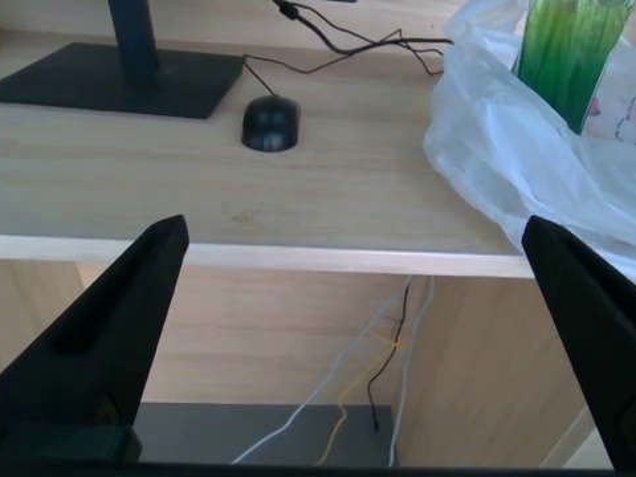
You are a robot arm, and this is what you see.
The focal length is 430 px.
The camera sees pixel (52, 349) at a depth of eight centimetres.
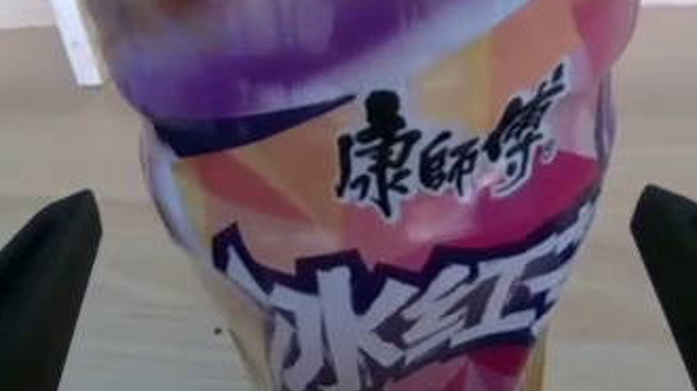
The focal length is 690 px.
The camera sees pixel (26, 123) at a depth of forty centimetres.
